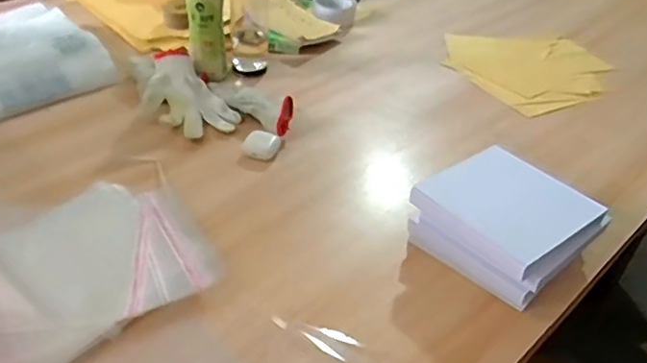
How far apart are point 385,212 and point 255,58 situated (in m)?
0.44

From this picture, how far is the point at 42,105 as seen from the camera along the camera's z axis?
85.4 cm

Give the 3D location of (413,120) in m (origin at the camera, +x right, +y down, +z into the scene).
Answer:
(0.141, -0.097, 0.912)

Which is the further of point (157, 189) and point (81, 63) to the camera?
point (81, 63)

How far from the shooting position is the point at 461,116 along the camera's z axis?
93.8cm

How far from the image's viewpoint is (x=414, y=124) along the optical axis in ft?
2.97

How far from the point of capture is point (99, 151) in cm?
77.4

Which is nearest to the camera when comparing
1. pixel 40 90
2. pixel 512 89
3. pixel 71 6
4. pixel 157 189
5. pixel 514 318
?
pixel 514 318

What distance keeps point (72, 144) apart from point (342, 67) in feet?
1.65

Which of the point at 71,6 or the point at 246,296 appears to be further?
the point at 71,6

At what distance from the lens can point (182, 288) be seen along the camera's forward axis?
1.924 feet

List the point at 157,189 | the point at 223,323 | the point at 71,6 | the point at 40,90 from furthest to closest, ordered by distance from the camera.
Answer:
the point at 71,6, the point at 40,90, the point at 157,189, the point at 223,323

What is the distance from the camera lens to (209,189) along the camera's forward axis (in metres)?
0.73

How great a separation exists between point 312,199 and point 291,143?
0.419 feet

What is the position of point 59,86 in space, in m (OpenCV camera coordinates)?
(-0.422, -0.151, 0.873)

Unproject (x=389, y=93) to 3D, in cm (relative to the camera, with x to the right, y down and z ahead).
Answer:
(11.0, -14.8, 96.7)

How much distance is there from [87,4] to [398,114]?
2.464ft

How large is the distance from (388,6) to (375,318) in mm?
956

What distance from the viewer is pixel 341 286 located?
24.86 inches

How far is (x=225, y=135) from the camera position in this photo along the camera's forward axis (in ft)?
2.76

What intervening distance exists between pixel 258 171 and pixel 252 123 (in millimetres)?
109

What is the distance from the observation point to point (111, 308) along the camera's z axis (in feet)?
1.82
